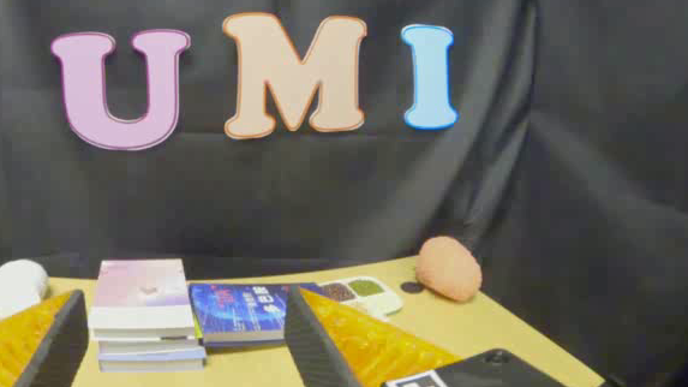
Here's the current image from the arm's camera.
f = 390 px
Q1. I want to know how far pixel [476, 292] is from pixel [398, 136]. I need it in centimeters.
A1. around 50.6 cm

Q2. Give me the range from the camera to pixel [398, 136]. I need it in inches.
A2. around 41.7 in

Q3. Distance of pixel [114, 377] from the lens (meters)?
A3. around 0.448 m

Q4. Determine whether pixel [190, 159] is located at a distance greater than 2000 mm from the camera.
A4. no

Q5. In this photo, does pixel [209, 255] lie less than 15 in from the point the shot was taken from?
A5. no

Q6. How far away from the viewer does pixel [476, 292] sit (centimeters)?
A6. around 82.3 cm

